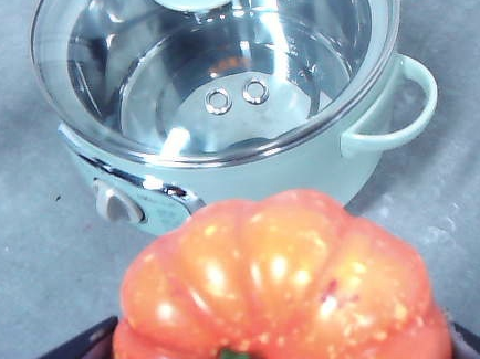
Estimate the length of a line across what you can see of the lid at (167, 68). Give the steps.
True span ≈ 22.7 cm
Edge pixels: (37, 68), (384, 68)
Apparent span = 384 - 37 = 347 px
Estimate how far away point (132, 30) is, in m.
0.41
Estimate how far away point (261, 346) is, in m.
0.10
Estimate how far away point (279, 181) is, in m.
0.31
